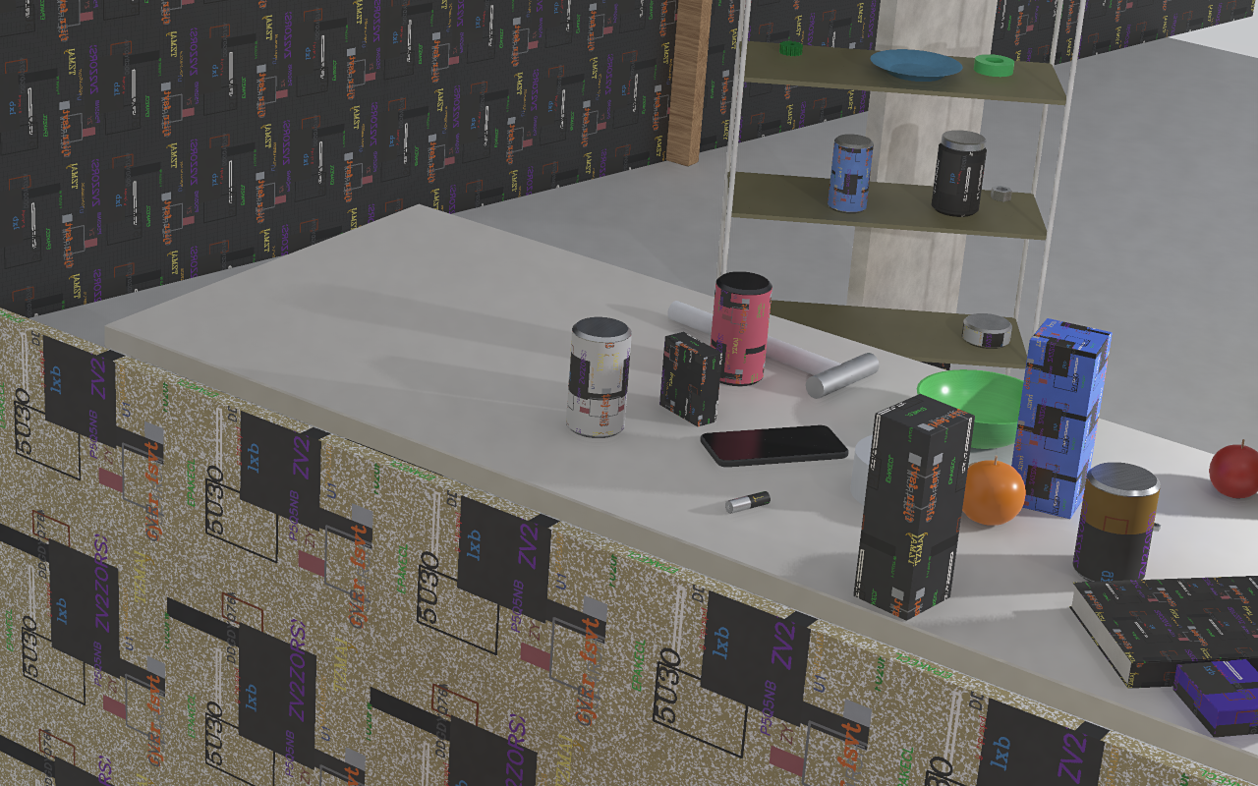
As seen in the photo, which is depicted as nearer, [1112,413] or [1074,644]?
[1074,644]

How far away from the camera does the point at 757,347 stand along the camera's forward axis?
2.946 meters

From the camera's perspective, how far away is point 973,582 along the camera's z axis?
8.382ft

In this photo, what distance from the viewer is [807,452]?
2.790 meters

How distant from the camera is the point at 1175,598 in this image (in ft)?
8.176

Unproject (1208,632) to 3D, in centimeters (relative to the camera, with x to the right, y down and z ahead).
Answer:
(55.9, 23.1, 243.4)

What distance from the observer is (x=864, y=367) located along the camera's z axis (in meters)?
2.990

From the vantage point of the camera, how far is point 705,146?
603.1 centimetres

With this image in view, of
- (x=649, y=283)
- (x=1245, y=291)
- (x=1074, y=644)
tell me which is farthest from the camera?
(x=1245, y=291)

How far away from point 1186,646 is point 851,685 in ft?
1.259

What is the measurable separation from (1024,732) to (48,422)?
1.167 meters

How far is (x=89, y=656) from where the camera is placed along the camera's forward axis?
9.252ft

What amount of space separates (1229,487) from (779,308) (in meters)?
1.798

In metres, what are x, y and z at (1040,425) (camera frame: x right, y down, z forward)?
(0.436, 0.035, 2.677)

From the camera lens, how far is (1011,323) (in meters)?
4.503

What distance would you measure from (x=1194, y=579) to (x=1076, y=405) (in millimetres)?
232

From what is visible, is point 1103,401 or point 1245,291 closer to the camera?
point 1103,401
